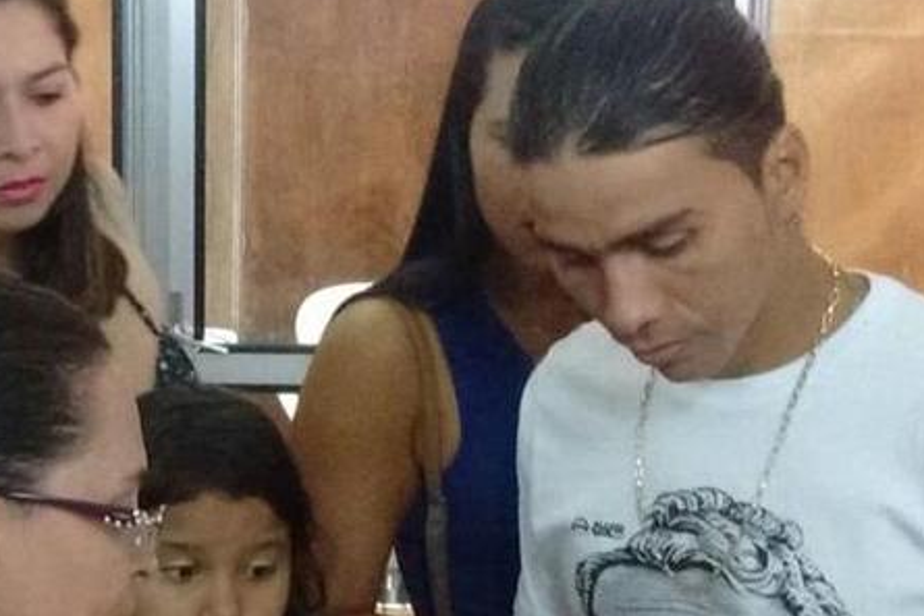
The range from the camera to the black eyeglasses @ (96, 511) is 1.6 m.
The camera's distance to the gold chain necklace @ (775, 430) comes out to 1.8 m.
Ranking the man in white t-shirt @ (821, 527) and the point at (243, 463) by depth, the farther comes out as the point at (243, 463).
Looking at the point at (599, 144) and the point at (484, 71), the one further back is the point at (484, 71).
The distance between the lens and the point at (628, 390) is 1.9 m.
In the real scene, the black eyeglasses @ (96, 511) and the gold chain necklace @ (775, 430) are separated by 0.4 m, point to point.
Between the man in white t-shirt @ (821, 527) and the point at (484, 71), the distance is 0.6 m.
